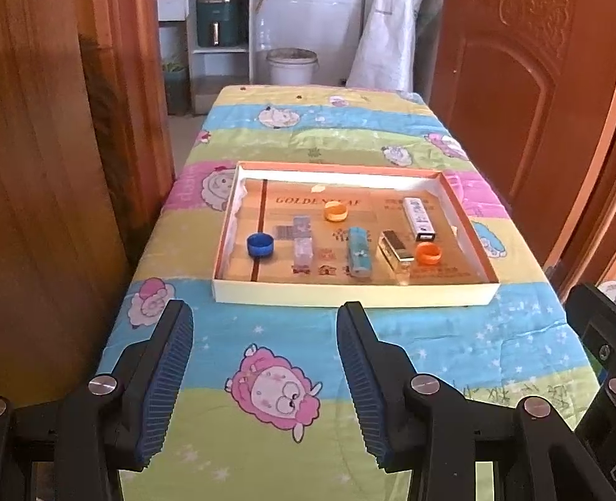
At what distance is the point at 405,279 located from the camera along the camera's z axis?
0.404 meters

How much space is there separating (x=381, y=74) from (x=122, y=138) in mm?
1545

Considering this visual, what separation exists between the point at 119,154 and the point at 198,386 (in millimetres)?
271

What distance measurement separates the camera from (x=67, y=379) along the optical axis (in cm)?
27.1

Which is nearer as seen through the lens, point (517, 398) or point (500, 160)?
point (517, 398)

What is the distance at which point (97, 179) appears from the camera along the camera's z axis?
33.1 cm

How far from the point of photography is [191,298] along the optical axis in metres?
0.378

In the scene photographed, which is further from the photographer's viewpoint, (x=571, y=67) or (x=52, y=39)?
(x=571, y=67)

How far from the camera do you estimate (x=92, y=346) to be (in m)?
0.325

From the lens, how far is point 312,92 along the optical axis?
84.7cm

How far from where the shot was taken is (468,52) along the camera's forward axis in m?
1.039

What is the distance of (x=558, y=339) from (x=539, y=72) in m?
0.698

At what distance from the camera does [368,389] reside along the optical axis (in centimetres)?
9.0

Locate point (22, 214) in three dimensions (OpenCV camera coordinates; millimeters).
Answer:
(-193, -20, 208)

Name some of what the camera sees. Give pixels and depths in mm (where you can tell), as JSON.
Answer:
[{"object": "table", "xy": [275, 470], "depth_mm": 260}, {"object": "teal lighter", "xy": [359, 254], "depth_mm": 414}, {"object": "shallow cardboard tray", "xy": [356, 295]}, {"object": "gold box", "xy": [393, 251], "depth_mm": 417}, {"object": "clear case", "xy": [303, 253]}, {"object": "blue cap", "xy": [260, 245], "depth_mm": 432}]

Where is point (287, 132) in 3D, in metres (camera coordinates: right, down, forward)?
(-0.036, -0.214, 0.676)

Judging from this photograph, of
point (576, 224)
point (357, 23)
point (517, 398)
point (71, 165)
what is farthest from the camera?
point (357, 23)

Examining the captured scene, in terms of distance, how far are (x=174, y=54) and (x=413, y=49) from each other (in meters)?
1.306
